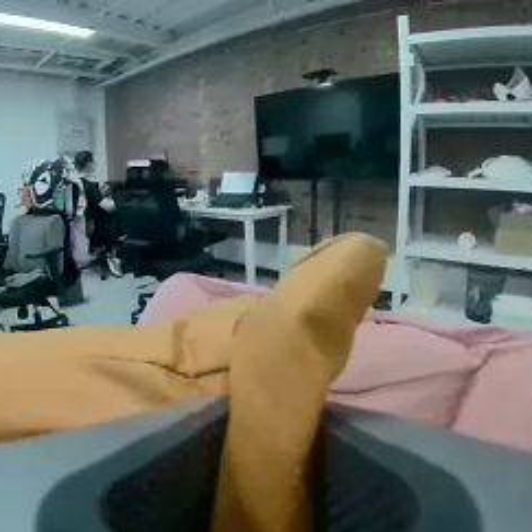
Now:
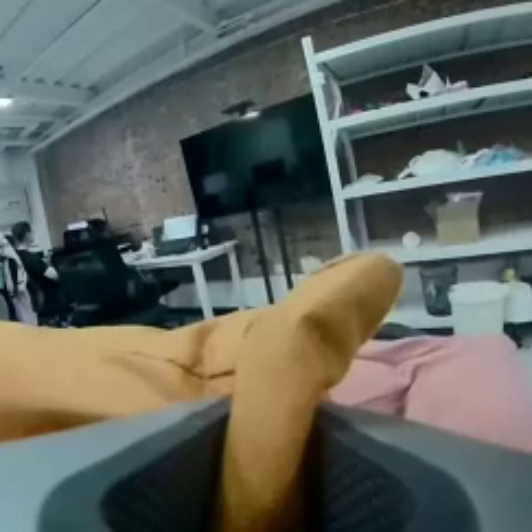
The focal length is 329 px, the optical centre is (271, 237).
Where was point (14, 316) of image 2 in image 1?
[68, 240]
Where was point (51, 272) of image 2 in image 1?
[107, 203]
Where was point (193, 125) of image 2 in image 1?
[269, 85]
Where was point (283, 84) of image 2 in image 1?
[367, 59]
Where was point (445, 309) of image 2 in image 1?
[484, 316]
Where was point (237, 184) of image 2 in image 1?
[298, 151]
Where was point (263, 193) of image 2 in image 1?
[325, 164]
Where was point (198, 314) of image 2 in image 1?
[240, 270]
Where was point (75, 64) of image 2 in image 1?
[160, 5]
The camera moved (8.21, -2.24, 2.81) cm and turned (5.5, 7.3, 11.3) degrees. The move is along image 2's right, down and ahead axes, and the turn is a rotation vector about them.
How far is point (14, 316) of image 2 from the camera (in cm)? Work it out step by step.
Same point in image 1: (68, 240)
Lens distortion: too large to triangulate
Depth by eye: about 163.8 cm
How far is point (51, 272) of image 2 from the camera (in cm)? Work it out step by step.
Same point in image 1: (107, 203)
Lens distortion: too large to triangulate
Depth by eye: about 300.8 cm
